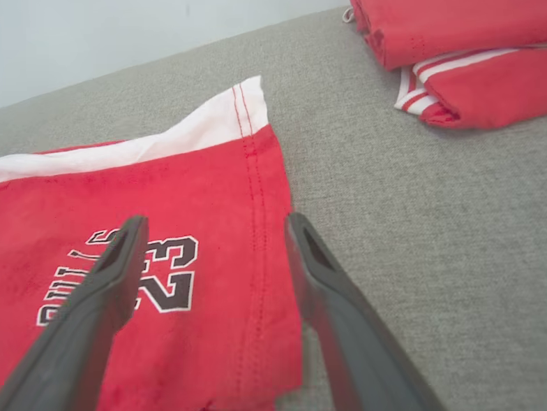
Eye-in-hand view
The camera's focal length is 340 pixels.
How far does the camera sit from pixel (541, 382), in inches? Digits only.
4.3
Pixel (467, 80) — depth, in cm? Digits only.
17.9
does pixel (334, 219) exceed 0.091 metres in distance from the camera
Yes.
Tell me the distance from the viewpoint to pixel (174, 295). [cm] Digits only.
14.4
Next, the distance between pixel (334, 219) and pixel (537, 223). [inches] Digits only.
3.0
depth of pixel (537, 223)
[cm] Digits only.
14.2
